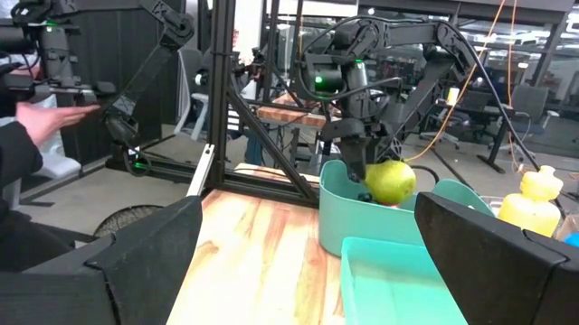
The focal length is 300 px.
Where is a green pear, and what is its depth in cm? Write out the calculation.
Position in the image: (391, 176)
Endpoints: (365, 182), (415, 182)
Span in the image = 415 − 365 = 50 px
True span ≈ 8.3 cm
Distance = focal length × true span / span in the image = 300 × 8.3 / 50 = 49.8 cm
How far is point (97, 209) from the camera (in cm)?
205.0
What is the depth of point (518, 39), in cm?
400.4
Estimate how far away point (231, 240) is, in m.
0.507
